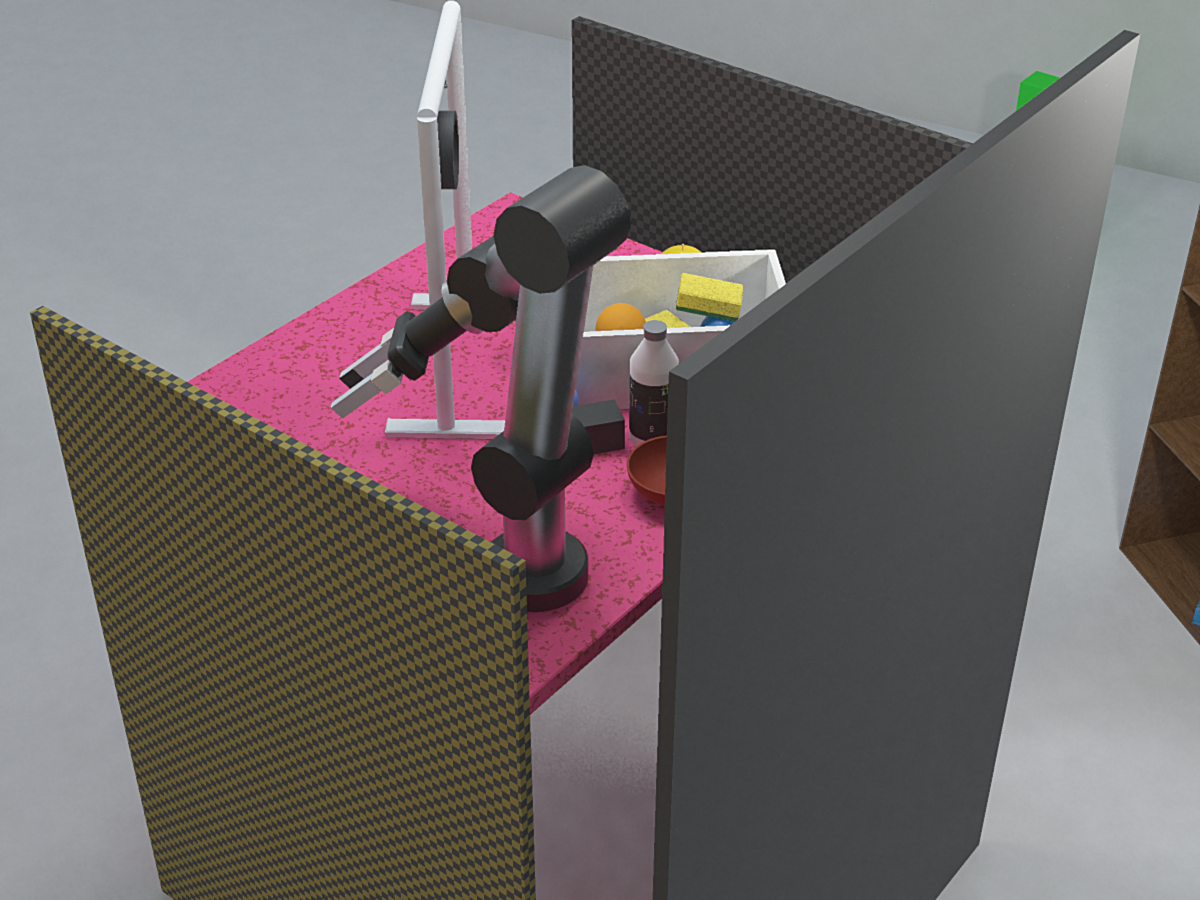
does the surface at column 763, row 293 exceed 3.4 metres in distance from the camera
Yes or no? No
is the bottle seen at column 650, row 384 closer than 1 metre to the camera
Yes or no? No
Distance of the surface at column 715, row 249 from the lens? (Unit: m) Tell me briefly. About 2.89 metres.
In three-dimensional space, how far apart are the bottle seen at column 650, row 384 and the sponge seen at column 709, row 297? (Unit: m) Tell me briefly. Looks like 0.23 metres.
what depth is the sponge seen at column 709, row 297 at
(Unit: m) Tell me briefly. Maybe 2.41 metres.
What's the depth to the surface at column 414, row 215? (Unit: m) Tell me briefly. 4.61 metres.
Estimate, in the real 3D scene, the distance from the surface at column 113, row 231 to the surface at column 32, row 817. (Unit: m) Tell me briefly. Roughly 1.99 metres.
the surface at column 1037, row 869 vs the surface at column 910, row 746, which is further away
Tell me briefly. Probably the surface at column 1037, row 869.
